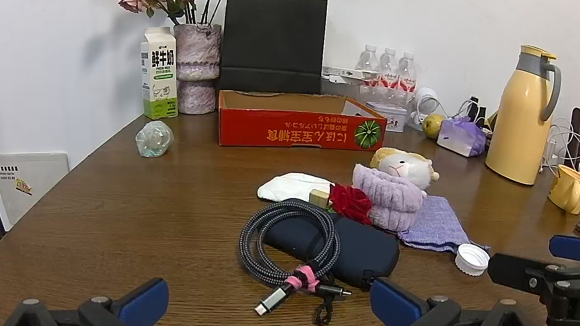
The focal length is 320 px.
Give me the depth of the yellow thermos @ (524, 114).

Approximately 50.2 cm.

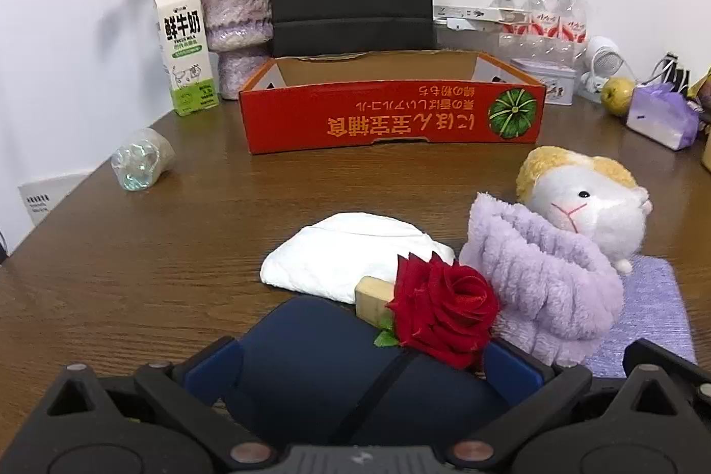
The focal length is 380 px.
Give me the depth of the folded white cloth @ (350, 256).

Approximately 22.5 cm.

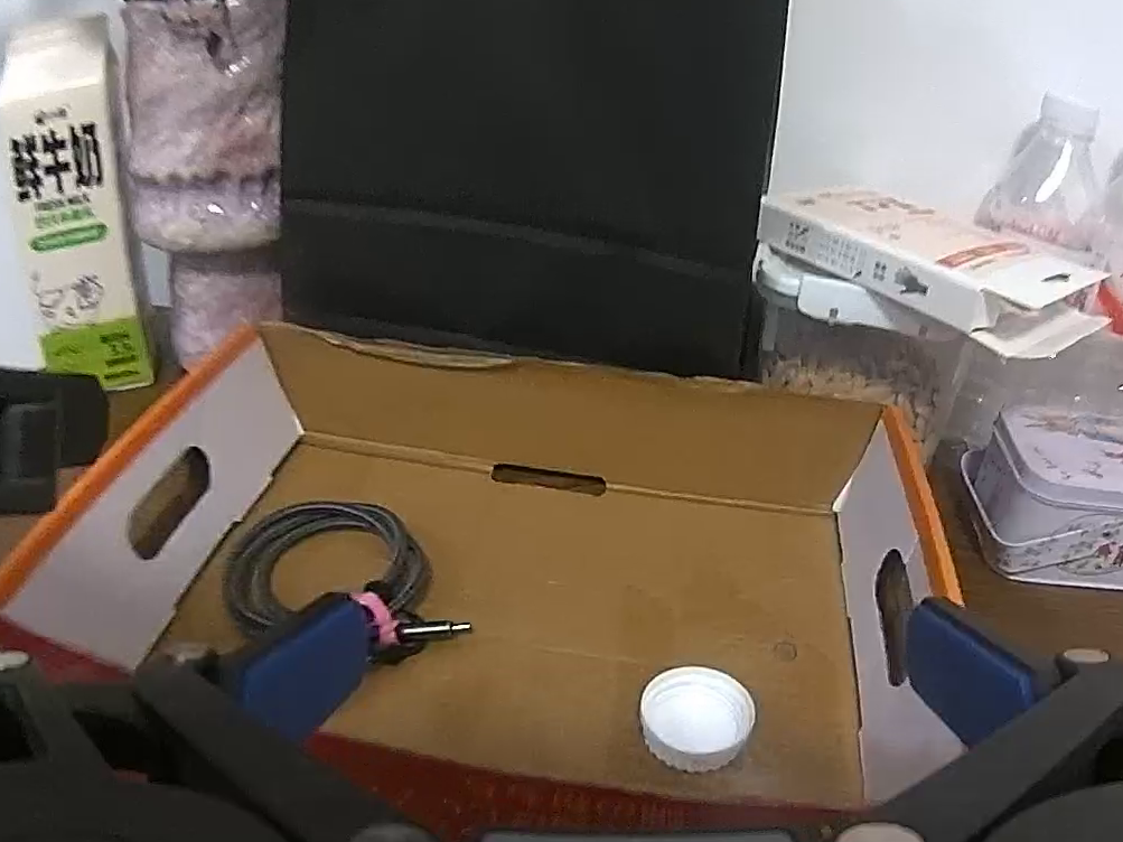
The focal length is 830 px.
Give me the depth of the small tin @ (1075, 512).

Approximately 36.5 cm.

